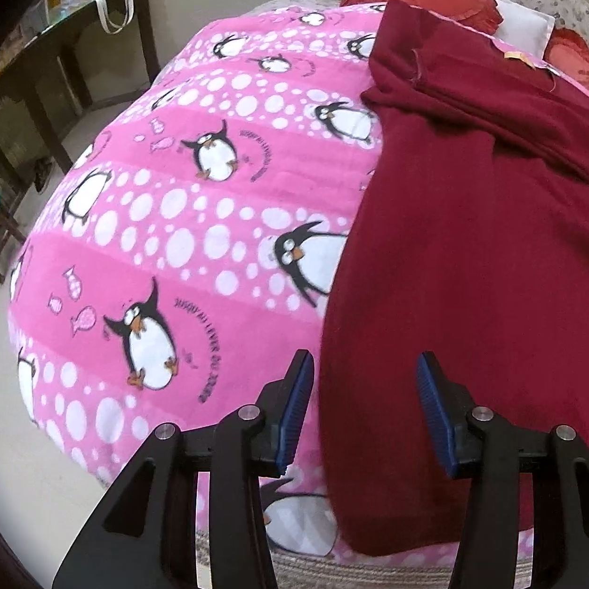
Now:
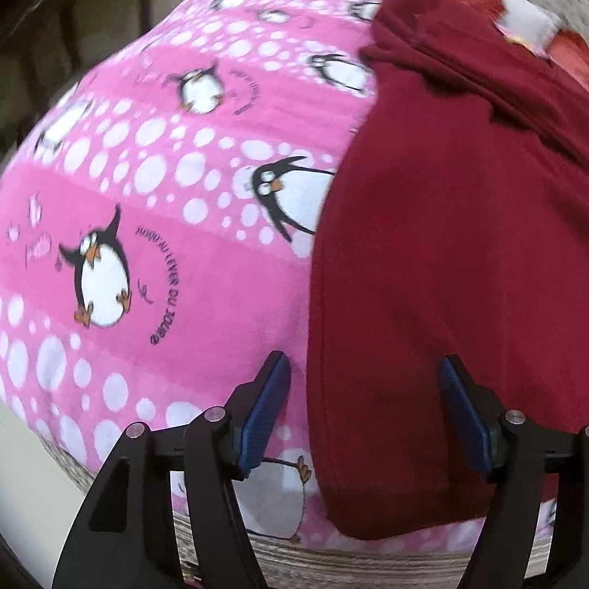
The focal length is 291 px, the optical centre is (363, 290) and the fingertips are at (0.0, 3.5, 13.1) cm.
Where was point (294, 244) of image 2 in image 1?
[318, 309]
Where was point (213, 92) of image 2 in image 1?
[228, 158]
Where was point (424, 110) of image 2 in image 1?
[430, 156]
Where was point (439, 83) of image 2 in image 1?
[442, 121]
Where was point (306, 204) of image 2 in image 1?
[326, 269]
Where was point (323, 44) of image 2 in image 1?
[326, 92]
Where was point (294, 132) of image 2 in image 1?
[308, 196]
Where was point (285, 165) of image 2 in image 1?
[303, 232]
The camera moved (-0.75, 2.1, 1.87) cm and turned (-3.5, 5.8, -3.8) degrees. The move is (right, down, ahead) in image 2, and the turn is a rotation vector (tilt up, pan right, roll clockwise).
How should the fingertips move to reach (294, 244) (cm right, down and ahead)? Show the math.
Match in image 1: (318, 309)
Lens distortion: small
Corrected for the turn = (318, 309) rotated by (3.5, -5.8, 3.8) degrees = (287, 287)
Shift in y = 287 - 244 = 43 px
Pixels from centre = 287 - 290 = -3 px
Depth = (focal length × move down - pixels from centre × move ahead) / shift = (291 × 2.1 - (-3) × 1.87) / 43 = (611.1 - (-5.61)) / 43 = 616.71 / 43 = 14.3 cm
Right of the camera = (x - centre x) × depth / focal length = (294 - 363) × 14.3 / 291 = -3.4 cm
Down from the camera = (y - centre y) × depth / focal length = (244 - 290) × 14.3 / 291 = -2.3 cm
Offset = (right, down, depth) - fingertips = (-3.4, -2.3, 14.3) - (0.0, 3.5, 13.1) = (-3.4, -5.8, 1.2) cm
Between the fingers? no
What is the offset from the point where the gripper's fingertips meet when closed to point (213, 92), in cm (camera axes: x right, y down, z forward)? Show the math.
Match in image 1: (228, 158)
Lens distortion: too large to triangulate
Estimated depth ≈ 14.7 cm
Right of the camera ≈ -10.4 cm
Down from the camera ≈ -13.8 cm
Offset = (right, down, depth) - fingertips = (-10.4, -13.8, 14.7) - (0.0, 3.5, 13.1) = (-10.4, -17.3, 1.6) cm
Between the fingers? no
